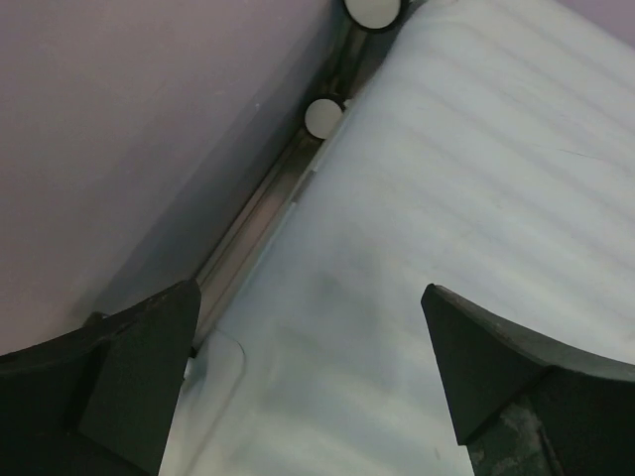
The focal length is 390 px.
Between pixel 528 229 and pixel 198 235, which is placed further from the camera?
pixel 198 235

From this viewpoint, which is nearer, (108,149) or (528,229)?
(108,149)

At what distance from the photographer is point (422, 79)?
0.223 metres

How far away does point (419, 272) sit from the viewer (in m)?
0.194

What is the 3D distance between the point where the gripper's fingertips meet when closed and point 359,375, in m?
0.054

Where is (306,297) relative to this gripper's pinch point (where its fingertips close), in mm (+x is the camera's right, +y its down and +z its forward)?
(-4, 7, 32)

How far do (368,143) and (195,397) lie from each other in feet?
0.503

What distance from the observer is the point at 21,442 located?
0.200 ft

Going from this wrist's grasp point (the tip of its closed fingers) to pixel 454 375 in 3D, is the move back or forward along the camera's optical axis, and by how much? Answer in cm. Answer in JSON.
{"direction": "back", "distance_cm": 3.1}

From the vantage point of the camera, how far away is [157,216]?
23.7cm

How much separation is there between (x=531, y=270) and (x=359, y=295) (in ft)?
0.318

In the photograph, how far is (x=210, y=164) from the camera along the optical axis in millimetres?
272

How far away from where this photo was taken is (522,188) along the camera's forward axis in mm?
217

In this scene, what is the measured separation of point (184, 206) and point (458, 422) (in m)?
0.223

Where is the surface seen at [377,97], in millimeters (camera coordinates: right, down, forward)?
(34, -85, 227)

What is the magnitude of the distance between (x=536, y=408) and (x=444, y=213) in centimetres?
13.9

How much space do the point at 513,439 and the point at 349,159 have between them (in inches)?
6.16

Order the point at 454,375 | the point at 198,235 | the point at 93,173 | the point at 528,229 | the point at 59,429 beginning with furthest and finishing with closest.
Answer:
the point at 198,235
the point at 528,229
the point at 93,173
the point at 454,375
the point at 59,429

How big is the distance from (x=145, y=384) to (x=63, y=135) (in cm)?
8.6

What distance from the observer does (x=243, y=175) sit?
383 millimetres

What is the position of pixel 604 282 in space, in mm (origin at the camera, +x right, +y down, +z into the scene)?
(159, 23, 212)

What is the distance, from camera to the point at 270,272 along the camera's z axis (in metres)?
0.193

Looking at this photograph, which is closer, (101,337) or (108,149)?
(101,337)

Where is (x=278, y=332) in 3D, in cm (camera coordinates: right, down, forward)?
(-1.8, 4.1, 17.5)

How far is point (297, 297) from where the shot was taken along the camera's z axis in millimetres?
181

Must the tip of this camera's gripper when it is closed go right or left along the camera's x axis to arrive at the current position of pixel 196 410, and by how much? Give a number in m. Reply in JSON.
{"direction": "left", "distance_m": 0.052}

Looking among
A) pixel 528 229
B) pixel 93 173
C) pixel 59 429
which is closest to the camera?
pixel 59 429
